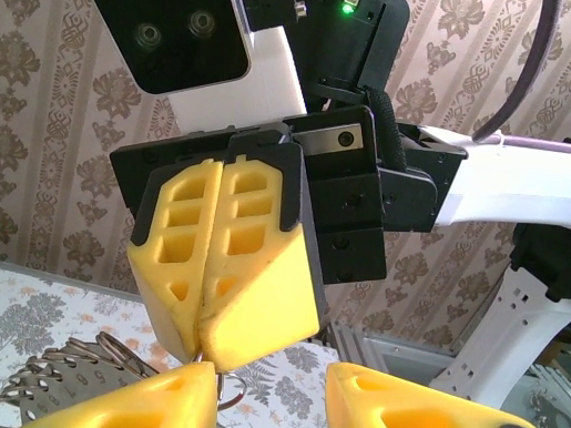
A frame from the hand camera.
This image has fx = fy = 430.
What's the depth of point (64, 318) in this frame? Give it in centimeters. 58.8 cm
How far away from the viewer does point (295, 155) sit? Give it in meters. 0.135 m
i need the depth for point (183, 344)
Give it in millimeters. 99 mm
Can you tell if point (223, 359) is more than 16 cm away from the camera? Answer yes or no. no
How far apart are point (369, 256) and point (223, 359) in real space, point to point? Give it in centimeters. 8.8 cm
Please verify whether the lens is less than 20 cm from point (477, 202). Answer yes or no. no
